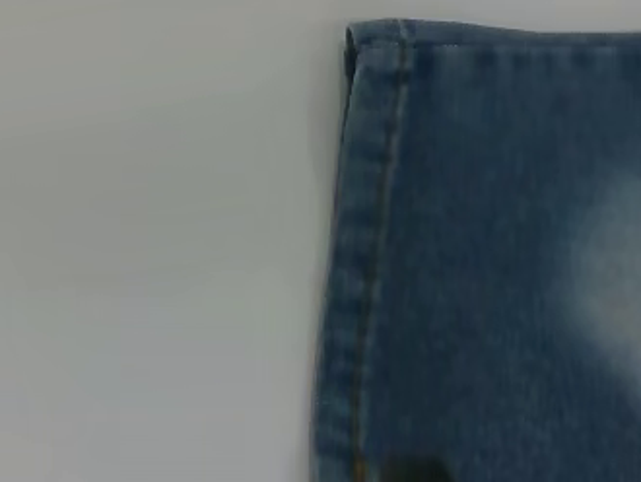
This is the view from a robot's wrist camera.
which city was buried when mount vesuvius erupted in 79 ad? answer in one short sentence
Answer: pompeii was buried by the eruption.
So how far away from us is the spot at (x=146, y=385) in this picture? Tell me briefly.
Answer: Around 39.4 centimetres.
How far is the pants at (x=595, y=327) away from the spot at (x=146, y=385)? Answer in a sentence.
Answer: I get 15.2 centimetres.
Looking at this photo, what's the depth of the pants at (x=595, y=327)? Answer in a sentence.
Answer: I'd say 40.6 centimetres.
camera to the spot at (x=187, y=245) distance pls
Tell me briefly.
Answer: Around 41.6 centimetres.
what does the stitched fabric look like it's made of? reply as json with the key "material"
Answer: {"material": "denim"}
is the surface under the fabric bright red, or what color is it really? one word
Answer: gray
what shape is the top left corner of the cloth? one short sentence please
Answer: it's roughly a right angle.
